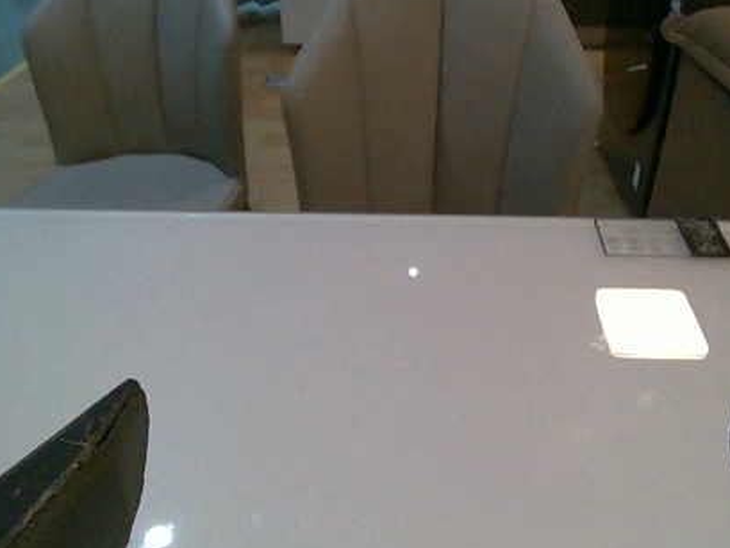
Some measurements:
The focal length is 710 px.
For this image, determine the depth of the point at x=68, y=516.
Answer: 0.079 meters
What's the camera depth reading for the point at x=254, y=440?
Answer: 0.568 meters
quick check: the point at x=259, y=547 or the point at x=575, y=104 closer to cam?
Answer: the point at x=259, y=547
